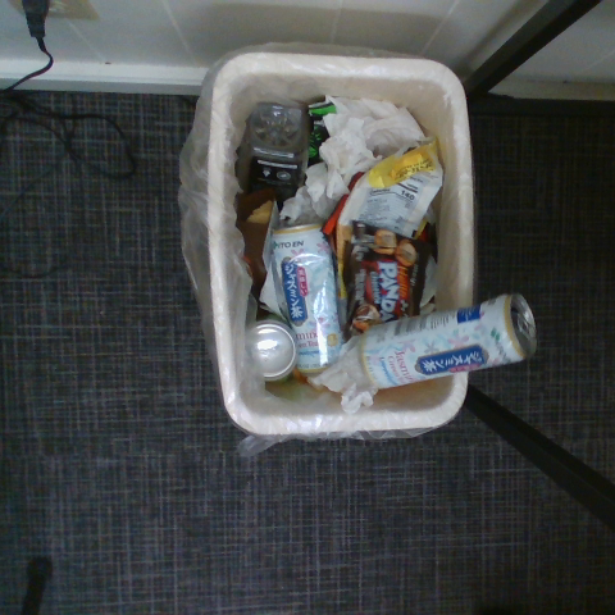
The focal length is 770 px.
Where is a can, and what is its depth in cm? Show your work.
Pixel: (303, 255)
Endpoints: (299, 227), (317, 371)
Size in pixels = sqrt((317 - 299)^2 + (371 - 227)^2) = 145 px
Real size: about 13.8 cm
Distance = focal length * real size / size in pixels = 770 * 13.8 / 145 = 73.3 cm
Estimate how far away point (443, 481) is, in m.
1.133
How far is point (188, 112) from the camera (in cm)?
106.7
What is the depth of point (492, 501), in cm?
114.6
